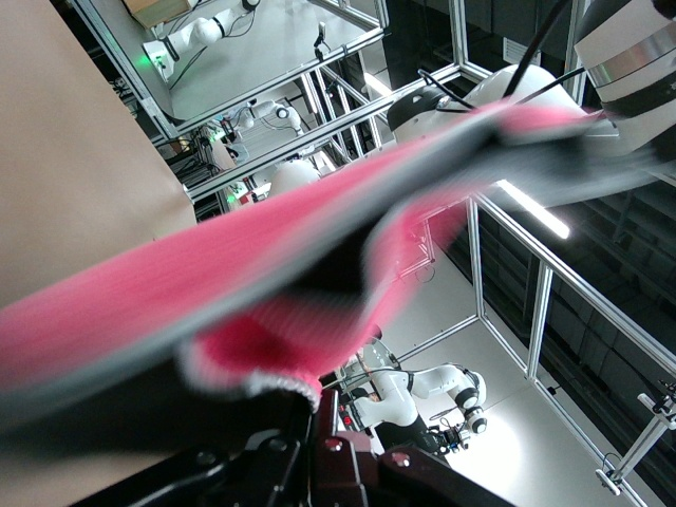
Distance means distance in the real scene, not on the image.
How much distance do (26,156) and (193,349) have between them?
0.628m

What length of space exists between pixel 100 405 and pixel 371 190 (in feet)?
0.395

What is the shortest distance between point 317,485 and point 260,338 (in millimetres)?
66

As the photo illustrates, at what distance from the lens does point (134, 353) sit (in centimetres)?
12.9

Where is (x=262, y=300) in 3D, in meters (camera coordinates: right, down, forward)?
(-0.028, 0.015, 0.143)

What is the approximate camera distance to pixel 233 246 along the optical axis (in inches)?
5.66

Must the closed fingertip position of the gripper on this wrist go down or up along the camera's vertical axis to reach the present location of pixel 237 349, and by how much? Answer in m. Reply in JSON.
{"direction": "up", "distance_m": 0.029}

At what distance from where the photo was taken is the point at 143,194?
100.1 centimetres

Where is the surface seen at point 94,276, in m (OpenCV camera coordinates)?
(-0.086, 0.006, 0.141)

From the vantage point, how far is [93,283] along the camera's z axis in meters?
0.140

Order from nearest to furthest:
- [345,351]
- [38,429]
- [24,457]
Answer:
[345,351], [38,429], [24,457]

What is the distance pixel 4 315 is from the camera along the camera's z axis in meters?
0.143

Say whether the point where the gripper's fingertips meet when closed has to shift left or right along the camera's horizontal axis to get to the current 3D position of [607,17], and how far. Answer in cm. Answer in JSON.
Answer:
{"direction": "right", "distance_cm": 23.5}

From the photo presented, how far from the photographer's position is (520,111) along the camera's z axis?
0.556 feet

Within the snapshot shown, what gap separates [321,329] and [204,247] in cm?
5.2

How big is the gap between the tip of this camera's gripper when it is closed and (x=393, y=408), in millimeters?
1611

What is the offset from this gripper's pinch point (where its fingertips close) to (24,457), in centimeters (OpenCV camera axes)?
(-16.2, 4.7, 5.8)

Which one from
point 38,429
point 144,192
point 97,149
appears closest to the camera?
point 38,429

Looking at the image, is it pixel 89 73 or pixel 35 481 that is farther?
pixel 89 73

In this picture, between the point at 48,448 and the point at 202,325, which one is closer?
the point at 202,325

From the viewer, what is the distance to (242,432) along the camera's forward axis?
151 mm

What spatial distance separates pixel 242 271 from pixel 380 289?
0.052m

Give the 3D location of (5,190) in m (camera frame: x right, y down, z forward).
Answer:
(-0.416, -0.084, 0.504)

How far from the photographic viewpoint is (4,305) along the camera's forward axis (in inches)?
16.12

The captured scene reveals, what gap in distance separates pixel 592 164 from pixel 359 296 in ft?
0.496

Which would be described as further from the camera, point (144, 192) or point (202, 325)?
point (144, 192)

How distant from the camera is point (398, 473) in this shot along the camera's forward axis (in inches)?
4.08
